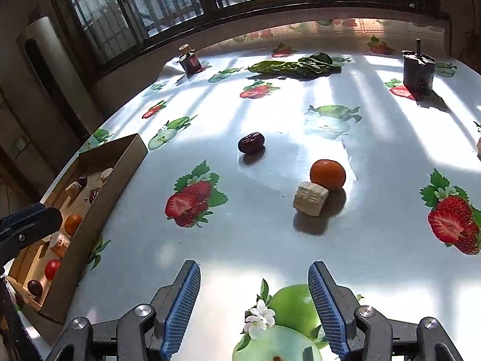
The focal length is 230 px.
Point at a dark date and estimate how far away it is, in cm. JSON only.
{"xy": [253, 142], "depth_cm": 25.2}
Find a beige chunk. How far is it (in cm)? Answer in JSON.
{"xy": [309, 198], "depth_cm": 17.8}
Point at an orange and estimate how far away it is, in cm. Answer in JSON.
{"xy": [326, 173], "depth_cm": 18.4}
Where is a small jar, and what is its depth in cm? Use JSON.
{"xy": [188, 58], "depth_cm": 58.7}
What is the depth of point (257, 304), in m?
0.154
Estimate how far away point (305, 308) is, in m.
0.144
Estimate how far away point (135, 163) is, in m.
0.317
